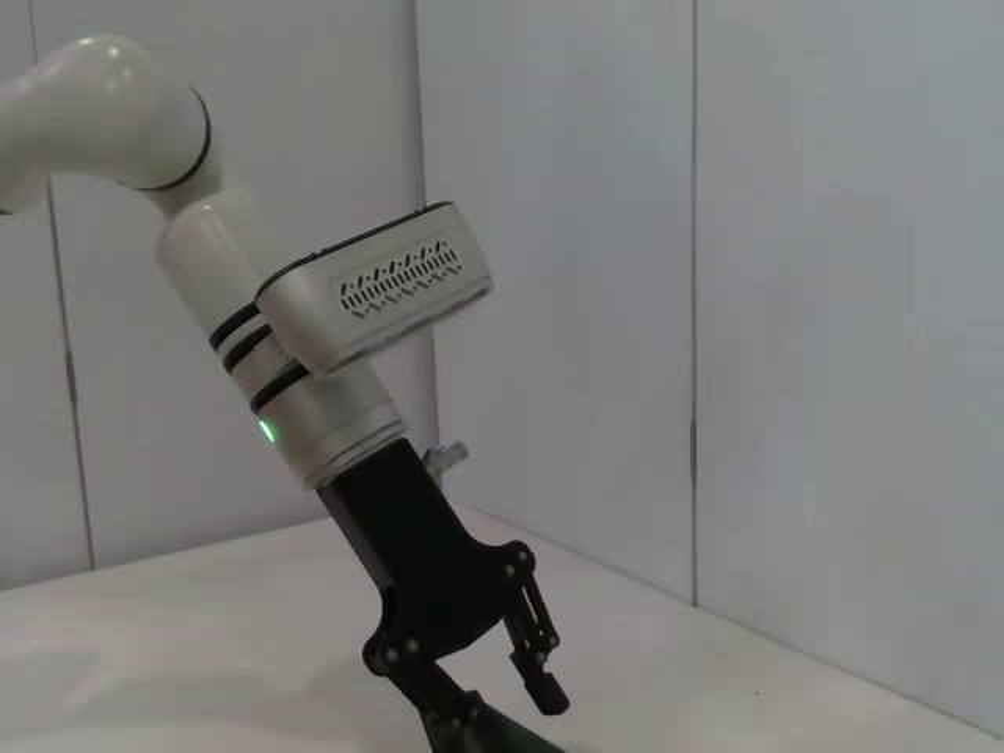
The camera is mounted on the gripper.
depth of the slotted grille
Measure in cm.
Approx. 43.0 cm.
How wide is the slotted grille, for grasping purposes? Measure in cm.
Approx. 1.7 cm.
